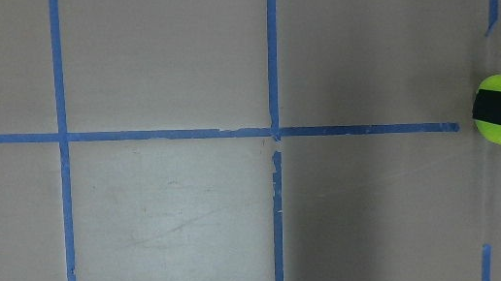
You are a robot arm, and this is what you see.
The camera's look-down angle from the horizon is 85 degrees.
